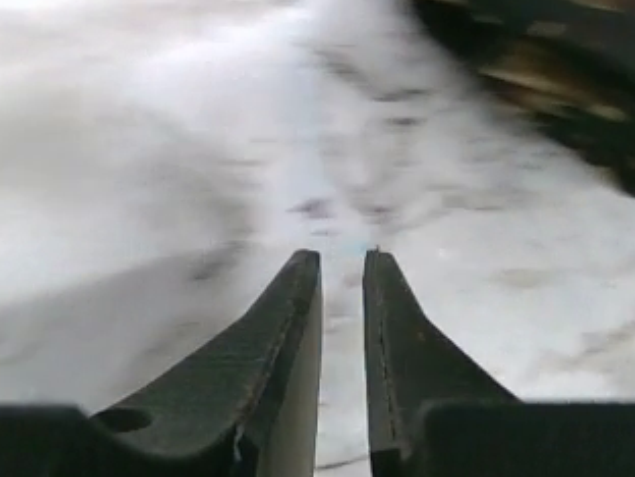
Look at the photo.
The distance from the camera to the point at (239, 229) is 18.1 cm.
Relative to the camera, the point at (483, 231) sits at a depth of 20.5 cm.
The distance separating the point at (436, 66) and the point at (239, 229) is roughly 6.3 cm.
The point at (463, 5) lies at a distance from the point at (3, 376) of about 11.8 cm.
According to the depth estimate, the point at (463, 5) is 15.0 cm from the camera.
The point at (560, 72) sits 15.5 cm from the camera.
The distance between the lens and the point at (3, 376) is 16.8 cm.
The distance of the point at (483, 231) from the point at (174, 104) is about 8.5 cm.
